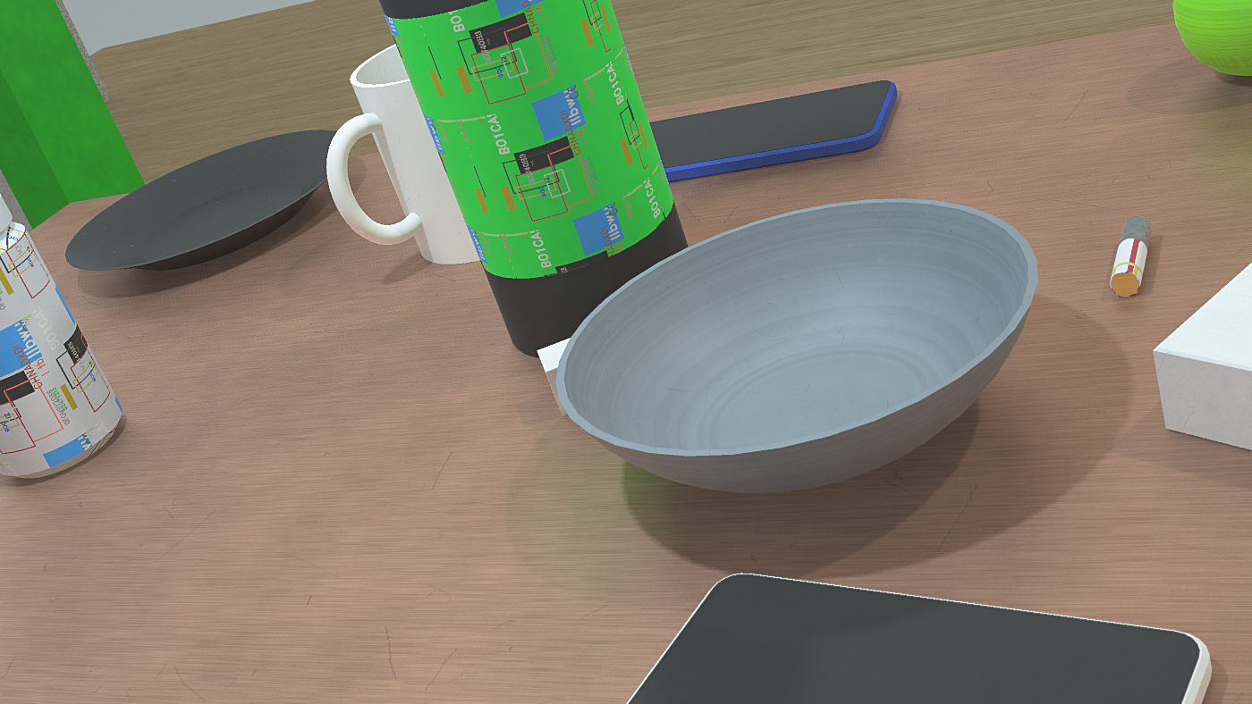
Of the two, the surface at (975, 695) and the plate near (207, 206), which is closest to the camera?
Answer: the surface at (975, 695)
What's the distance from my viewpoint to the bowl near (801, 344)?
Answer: 22.7 inches
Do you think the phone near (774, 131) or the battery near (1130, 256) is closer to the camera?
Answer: the battery
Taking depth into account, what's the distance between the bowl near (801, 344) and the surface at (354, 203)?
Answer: 10.7 inches
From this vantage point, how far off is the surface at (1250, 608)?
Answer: 15.5 inches
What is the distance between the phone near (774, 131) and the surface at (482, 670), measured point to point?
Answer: 15.3 inches
